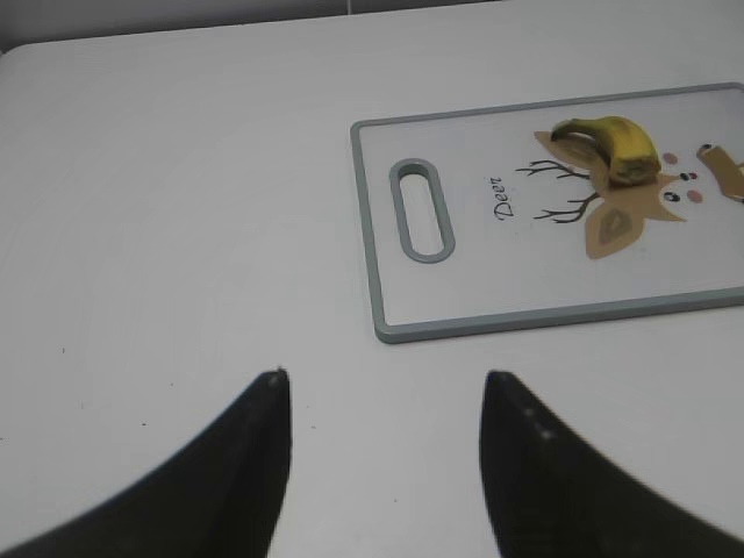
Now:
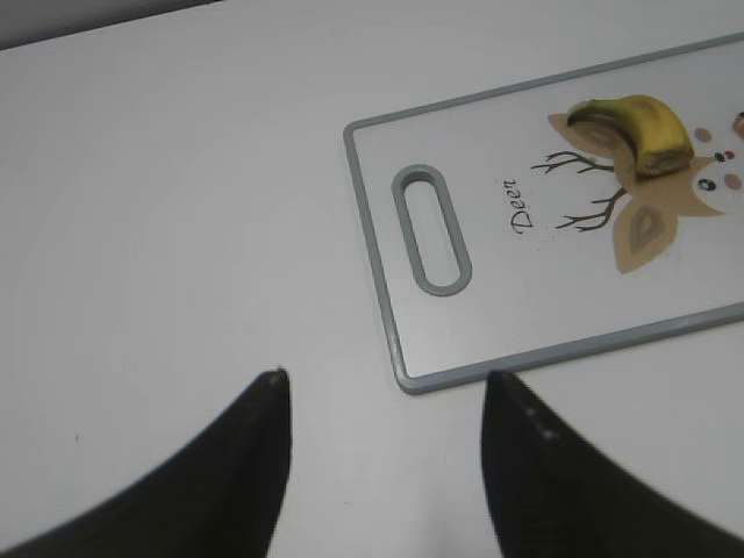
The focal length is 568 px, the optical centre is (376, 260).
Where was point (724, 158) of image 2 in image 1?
[688, 178]
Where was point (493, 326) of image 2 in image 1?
[470, 291]
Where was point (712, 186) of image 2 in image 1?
[676, 198]
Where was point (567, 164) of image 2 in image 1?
[548, 170]
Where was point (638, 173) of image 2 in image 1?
[611, 180]
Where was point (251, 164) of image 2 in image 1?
[263, 146]
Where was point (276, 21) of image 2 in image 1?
[301, 41]
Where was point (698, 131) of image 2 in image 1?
[666, 155]
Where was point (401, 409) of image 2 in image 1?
[378, 354]
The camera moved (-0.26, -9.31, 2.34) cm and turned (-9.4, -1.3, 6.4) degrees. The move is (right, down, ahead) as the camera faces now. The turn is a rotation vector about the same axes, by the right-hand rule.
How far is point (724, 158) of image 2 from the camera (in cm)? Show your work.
Same point in image 1: (688, 178)
Lens distortion: small
With the camera's turn undone = (688, 178) rotated by (9.4, 1.3, -6.4) degrees = (702, 40)
Disparity in y = 40 − 158 = -118 px
Pixels from centre = 40 − 260 = -220 px
Depth = (focal length × move down − pixels from centre × move ahead) / disparity = (568 × (-9.31) − (-220) × 2.34) / (-118) = (-5288.08 − (-514.8)) / (-118) = -4773.28 / (-118) = 40.5 cm
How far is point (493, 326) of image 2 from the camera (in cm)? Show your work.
Same point in image 1: (470, 291)
Lens distortion: small
With the camera's turn undone = (470, 291) rotated by (9.4, 1.3, -6.4) degrees = (482, 186)
Disparity in y = 186 − 326 = -140 px
Pixels from centre = 186 − 260 = -74 px
Depth = (focal length × move down − pixels from centre × move ahead) / disparity = (568 × (-9.31) − (-74) × 2.34) / (-140) = (-5288.08 − (-173.16)) / (-140) = -5114.92 / (-140) = 36.5 cm
